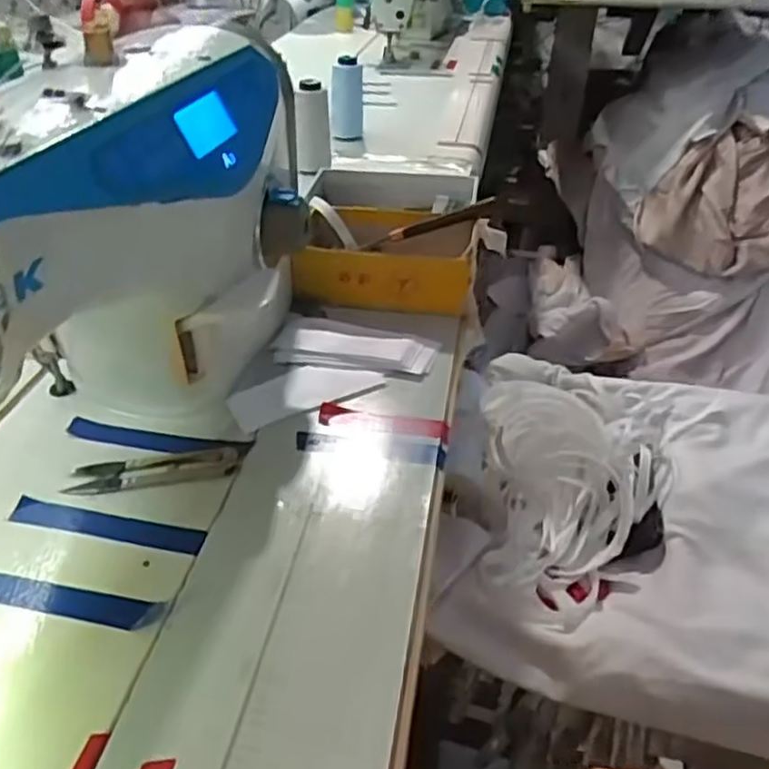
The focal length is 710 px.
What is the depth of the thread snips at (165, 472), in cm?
43.7
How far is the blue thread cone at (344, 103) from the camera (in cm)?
100.3
